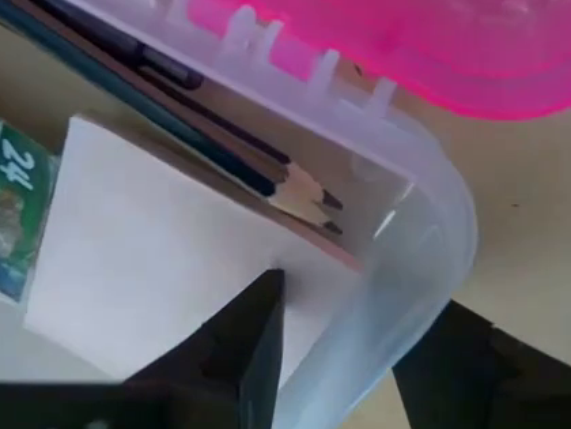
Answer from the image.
Prompt: For alignment with the pink lid near (506, 40), is a left correction of the hand required?
Response: No.

Prompt: How far away does the pink lid near (506, 40) sit from the point where this was shot? A rough figure will do.
Response: 0.08 meters.

Prompt: Along the gripper's own up/down axis, how far is the pink lid near (506, 40) from the gripper's pointing line? A rough figure will do.
Response: 0.06 meters up.

